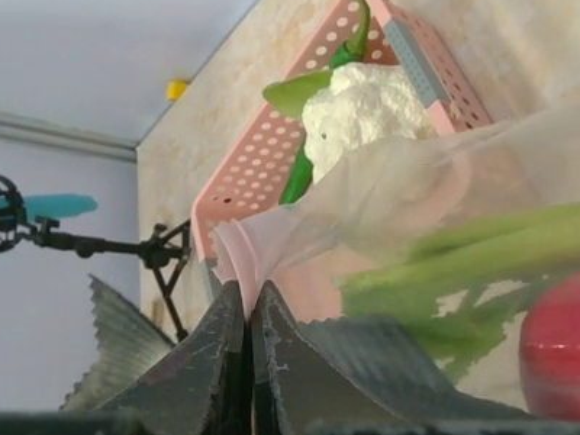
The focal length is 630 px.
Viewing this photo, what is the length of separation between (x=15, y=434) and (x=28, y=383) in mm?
917

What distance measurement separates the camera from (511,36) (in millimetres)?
441

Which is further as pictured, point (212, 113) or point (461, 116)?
point (212, 113)

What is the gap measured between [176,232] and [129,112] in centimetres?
31.1

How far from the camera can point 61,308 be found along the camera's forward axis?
36.29 inches

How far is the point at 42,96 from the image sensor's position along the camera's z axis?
0.932m

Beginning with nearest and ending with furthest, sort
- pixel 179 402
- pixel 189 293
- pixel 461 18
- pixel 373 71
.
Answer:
pixel 179 402 → pixel 373 71 → pixel 461 18 → pixel 189 293

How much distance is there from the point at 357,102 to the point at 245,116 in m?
0.324

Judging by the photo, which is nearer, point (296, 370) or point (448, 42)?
point (296, 370)

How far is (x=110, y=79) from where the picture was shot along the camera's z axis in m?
0.914

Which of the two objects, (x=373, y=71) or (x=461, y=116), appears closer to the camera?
(x=461, y=116)

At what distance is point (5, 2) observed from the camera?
748mm

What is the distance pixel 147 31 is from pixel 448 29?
47.6cm

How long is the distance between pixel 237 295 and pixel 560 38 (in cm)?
35.9

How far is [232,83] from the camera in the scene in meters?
0.782

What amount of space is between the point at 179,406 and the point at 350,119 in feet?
1.237

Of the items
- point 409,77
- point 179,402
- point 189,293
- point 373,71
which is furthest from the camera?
point 189,293

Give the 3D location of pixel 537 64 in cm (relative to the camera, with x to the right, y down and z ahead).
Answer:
(16.4, -10.2, 42.0)

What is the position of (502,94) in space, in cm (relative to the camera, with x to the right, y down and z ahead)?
(14.8, -8.6, 44.0)

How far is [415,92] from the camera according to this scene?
16.99 inches

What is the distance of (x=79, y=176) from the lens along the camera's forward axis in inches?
40.38

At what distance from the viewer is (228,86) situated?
0.791 m

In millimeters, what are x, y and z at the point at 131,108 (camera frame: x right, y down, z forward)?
(-253, -174, 986)
